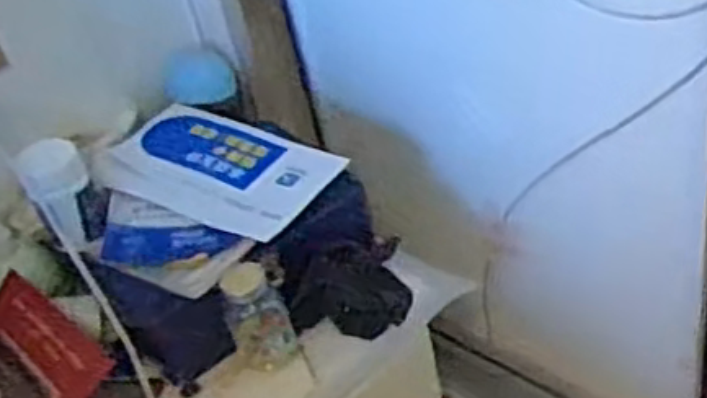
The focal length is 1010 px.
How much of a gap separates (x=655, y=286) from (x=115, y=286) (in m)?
0.733

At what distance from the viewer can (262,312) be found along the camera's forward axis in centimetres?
90.4

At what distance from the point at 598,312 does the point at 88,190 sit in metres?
0.674

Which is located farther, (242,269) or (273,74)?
(273,74)

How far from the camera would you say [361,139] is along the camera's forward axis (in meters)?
1.194

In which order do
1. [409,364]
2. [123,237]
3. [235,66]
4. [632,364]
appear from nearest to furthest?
[123,237], [409,364], [235,66], [632,364]

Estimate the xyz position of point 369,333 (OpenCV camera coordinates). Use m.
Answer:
(0.016, 0.127, 0.951)

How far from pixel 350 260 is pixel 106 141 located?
0.270 metres

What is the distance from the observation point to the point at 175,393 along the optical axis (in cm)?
89.2

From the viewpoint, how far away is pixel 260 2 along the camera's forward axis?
3.537 feet

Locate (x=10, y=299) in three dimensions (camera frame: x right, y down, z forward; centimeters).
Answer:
(-28.5, 8.7, 89.8)

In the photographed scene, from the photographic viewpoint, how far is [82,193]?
90.8 cm

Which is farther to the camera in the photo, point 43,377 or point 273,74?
point 273,74

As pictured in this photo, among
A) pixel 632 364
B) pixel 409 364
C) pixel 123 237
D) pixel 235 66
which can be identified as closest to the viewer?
pixel 123 237

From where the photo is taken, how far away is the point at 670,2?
0.737 m

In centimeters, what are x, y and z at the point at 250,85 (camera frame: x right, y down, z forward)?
(-10.5, -11.8, 110.6)

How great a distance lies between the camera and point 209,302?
0.895 metres

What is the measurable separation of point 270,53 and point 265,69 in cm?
1.8

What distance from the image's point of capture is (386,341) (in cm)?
95.8

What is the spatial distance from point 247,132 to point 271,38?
133mm

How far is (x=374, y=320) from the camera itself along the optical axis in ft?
3.121

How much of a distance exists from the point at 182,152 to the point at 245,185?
76 mm

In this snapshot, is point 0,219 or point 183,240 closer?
point 183,240
